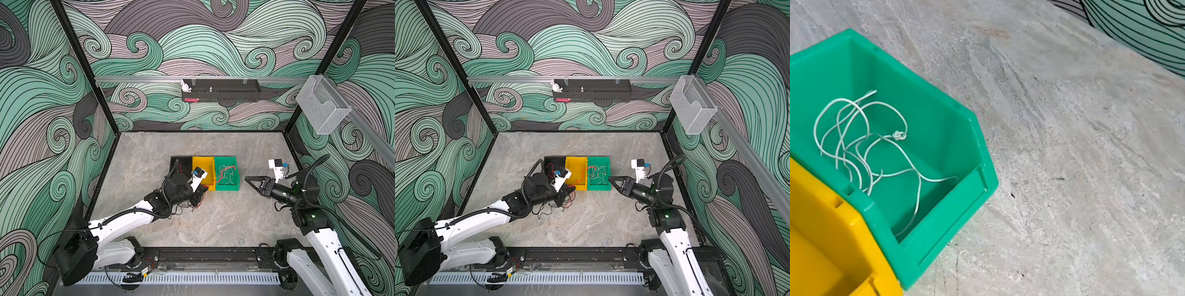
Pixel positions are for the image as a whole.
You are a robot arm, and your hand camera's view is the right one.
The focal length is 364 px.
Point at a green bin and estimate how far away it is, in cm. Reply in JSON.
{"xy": [936, 238], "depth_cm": 27.0}
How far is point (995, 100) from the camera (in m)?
0.429
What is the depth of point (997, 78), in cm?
45.5
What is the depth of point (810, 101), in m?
0.314
